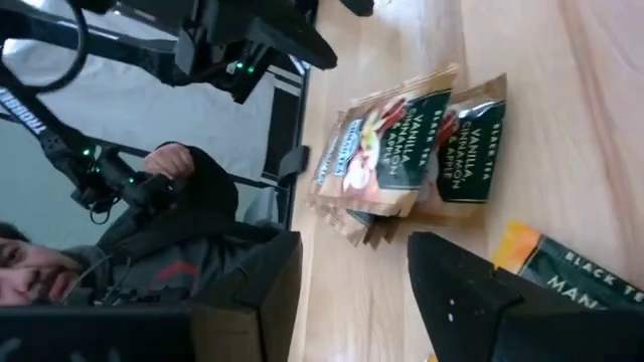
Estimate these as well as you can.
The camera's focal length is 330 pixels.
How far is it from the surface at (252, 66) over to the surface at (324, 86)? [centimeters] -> About 27.5 centimeters
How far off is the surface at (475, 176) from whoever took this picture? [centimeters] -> About 12.9 centimeters
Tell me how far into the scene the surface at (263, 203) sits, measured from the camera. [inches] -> About 30.6 inches
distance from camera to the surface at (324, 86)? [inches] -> About 12.0 inches
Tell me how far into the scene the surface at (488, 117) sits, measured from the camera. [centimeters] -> About 13.2 centimeters
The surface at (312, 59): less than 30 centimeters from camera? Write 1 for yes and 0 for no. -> 1
